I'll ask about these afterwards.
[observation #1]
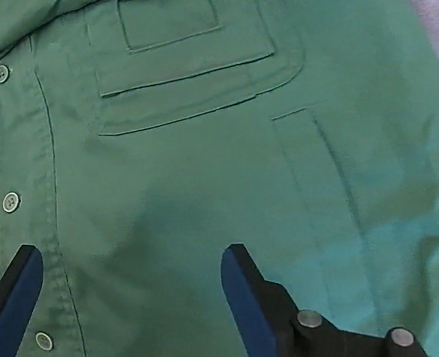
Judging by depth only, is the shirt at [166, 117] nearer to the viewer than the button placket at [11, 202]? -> yes
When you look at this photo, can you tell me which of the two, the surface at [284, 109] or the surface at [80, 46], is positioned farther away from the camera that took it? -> It would be the surface at [80, 46].
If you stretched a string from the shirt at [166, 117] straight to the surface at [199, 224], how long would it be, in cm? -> Approximately 5.9 centimetres.
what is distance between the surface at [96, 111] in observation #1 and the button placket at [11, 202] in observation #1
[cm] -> It's about 9.7 centimetres.
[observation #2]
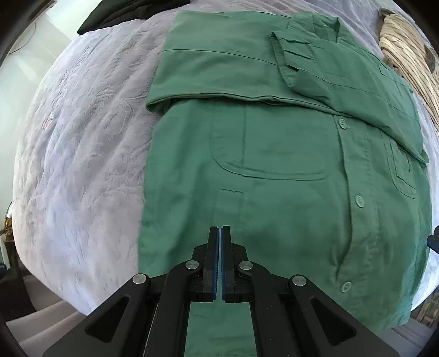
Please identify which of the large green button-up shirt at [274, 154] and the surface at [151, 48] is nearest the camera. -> Looks like the large green button-up shirt at [274, 154].
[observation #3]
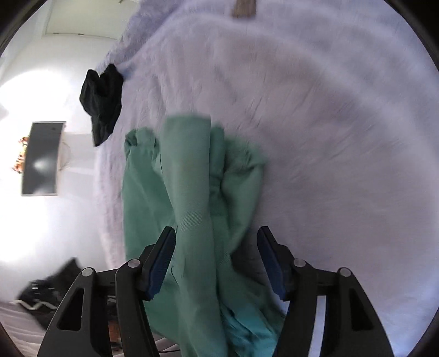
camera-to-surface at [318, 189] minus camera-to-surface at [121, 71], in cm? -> -36.1 centimetres, approximately.
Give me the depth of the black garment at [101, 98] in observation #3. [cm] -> Roughly 44.7 centimetres from the viewpoint.
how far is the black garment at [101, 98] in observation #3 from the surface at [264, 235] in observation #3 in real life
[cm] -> 66.3 centimetres or so.
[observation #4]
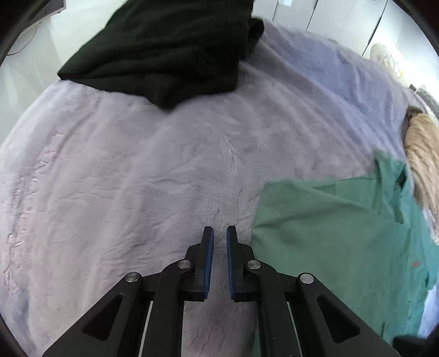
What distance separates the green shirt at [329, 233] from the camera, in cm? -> About 13.0 centimetres from the camera.
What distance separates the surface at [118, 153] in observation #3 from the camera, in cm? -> I'd estimate 45.9 centimetres.
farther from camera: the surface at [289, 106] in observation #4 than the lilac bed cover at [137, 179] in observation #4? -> yes
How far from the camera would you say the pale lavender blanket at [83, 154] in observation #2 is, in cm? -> Around 17.7 centimetres.
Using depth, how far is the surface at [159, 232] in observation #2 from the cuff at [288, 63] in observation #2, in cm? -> It comes to 26.9 centimetres.
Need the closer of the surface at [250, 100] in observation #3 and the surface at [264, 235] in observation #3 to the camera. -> The surface at [264, 235] in observation #3, by the look of it.
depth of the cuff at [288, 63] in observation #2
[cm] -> Around 17.6 centimetres.
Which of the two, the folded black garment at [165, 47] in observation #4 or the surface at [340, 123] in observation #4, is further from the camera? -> My answer is the surface at [340, 123] in observation #4.
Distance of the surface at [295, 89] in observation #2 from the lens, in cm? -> The camera is 16.7 centimetres from the surface at [295, 89] in observation #2.
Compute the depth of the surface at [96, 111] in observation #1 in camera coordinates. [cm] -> 19.2 centimetres, roughly.
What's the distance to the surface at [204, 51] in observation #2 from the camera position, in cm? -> Maybe 17.5 centimetres.
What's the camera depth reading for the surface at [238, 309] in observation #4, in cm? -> Depth: 10.5 centimetres.
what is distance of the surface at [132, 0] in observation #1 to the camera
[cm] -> Somewhere near 18.8 centimetres.
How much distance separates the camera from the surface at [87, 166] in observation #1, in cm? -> Looks like 19.5 centimetres.
